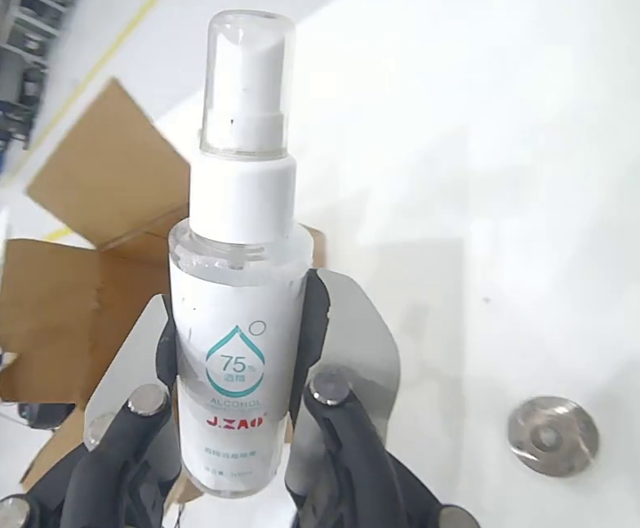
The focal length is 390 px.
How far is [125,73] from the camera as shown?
107.95 inches

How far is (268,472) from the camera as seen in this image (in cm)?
12.2

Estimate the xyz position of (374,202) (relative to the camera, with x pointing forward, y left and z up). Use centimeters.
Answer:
(43.9, -5.2, 6.2)

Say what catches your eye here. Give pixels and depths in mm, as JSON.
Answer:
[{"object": "small round metal disc", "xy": [553, 436], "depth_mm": 291}, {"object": "white spray bottle", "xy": [237, 272], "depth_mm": 92}, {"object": "open cardboard box", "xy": [80, 312], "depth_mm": 506}]

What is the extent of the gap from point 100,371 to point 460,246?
492 millimetres

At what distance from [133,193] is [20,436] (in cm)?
372.0

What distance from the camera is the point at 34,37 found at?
14.207ft

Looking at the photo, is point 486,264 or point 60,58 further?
point 60,58

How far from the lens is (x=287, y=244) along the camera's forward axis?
3.97 inches

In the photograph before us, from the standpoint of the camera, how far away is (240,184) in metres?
0.09

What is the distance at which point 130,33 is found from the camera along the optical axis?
2799 millimetres

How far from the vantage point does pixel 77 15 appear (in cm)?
396.3

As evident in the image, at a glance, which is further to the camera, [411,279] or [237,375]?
[411,279]

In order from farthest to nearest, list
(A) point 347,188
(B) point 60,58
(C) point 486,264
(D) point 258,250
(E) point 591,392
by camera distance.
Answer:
(B) point 60,58
(A) point 347,188
(C) point 486,264
(E) point 591,392
(D) point 258,250

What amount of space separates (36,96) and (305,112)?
18.862 ft

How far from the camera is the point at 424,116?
0.42 m

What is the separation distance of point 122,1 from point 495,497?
3.99m

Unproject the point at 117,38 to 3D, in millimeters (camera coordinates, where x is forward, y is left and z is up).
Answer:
(2977, 1585, 1779)
